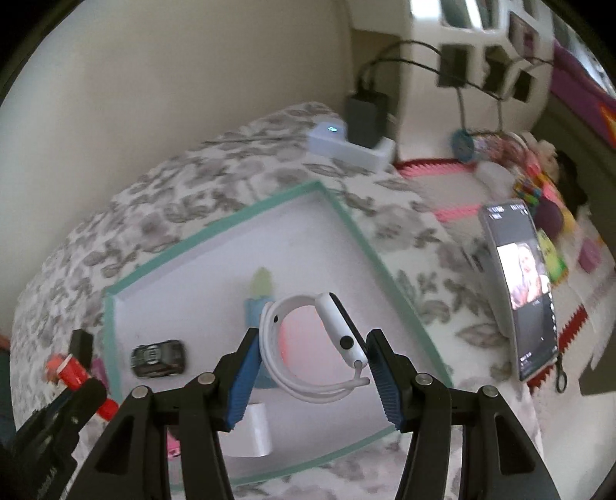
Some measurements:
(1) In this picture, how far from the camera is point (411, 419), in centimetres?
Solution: 6.1 centimetres from the camera.
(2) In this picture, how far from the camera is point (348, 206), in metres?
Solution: Close to 0.254 metres.
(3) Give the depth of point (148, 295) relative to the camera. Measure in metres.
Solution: That's 0.232 metres.
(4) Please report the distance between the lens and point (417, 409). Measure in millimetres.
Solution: Around 64 millimetres.
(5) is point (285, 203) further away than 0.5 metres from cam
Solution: no
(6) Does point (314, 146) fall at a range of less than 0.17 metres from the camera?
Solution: no
